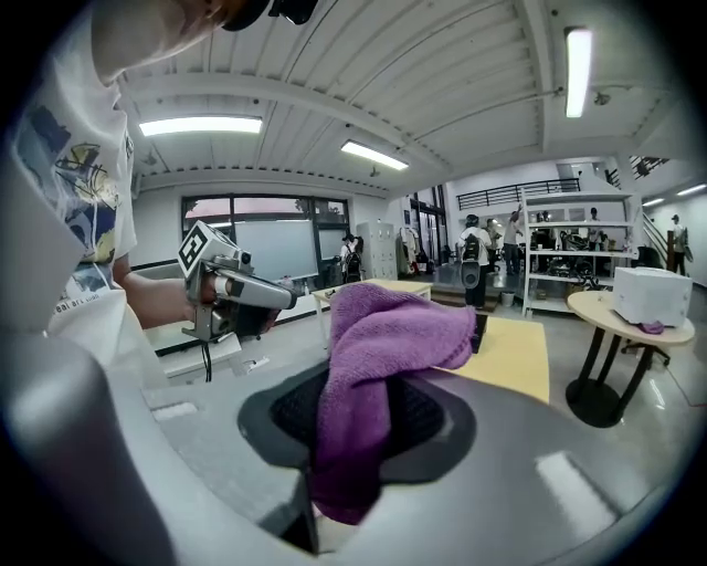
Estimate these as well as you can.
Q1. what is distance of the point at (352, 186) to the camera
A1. 3.61 m

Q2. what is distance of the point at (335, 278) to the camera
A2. 3.86 m

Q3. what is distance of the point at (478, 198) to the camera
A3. 6.39 m

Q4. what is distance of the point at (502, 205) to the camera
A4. 5.73 m

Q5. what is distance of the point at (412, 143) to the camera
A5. 2.10 m

